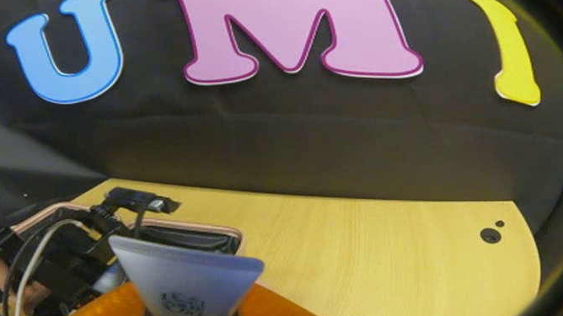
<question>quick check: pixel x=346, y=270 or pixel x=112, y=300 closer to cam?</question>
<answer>Pixel x=112, y=300.</answer>
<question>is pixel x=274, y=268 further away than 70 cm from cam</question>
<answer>No.</answer>
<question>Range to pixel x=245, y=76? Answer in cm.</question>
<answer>39.6 cm.</answer>
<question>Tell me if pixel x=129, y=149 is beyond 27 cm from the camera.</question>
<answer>Yes.</answer>
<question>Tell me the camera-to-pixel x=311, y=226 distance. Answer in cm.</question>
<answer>46.3 cm.</answer>
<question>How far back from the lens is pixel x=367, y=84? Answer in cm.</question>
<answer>38.4 cm.</answer>
